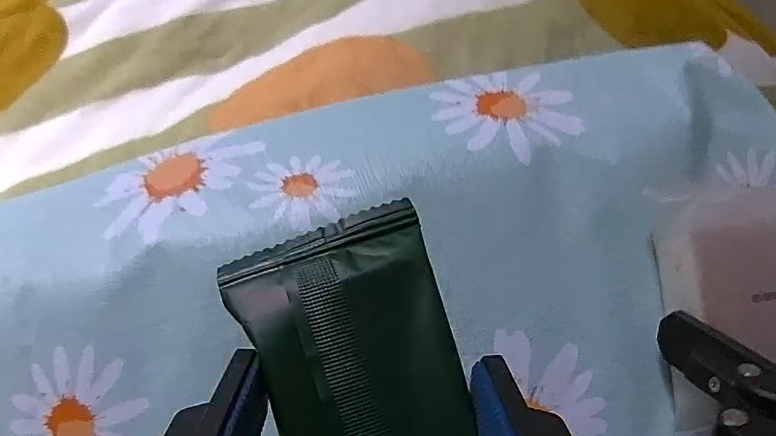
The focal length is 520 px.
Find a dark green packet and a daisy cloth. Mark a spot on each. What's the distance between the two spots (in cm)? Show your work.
Dark green packet: pixel (371, 394), depth ≈ 11.4 cm
Daisy cloth: pixel (135, 326), depth ≈ 15.8 cm
Gap in the image plane ≈ 7.8 cm
Depth gap = 15.8 - 11.4 = 4.4 cm
Distance = sqrt(gap in the image plane^2 + depth gap^2) = sqrt(7.8^2 + 4.4^2) = 9.0 cm
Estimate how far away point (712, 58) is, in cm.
22.2
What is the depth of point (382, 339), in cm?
11.7
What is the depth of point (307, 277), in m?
0.121
